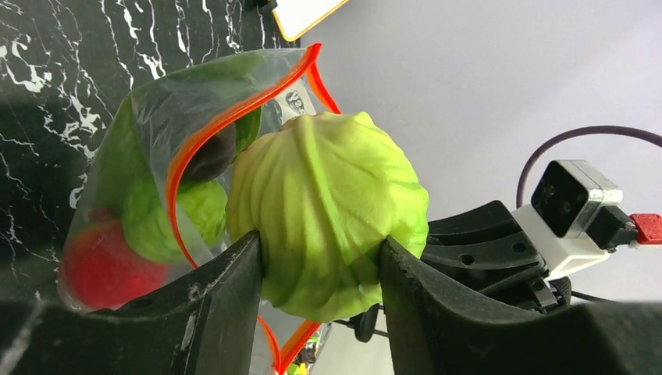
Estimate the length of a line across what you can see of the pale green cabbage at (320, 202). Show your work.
Real size ≈ 8.3 cm
Endpoints: (280, 131), (378, 303)
Apparent size = sqrt((378 - 280)^2 + (303 - 131)^2) = 198 px
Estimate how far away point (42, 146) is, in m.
0.297
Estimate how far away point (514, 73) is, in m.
0.638
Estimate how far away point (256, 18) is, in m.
0.566
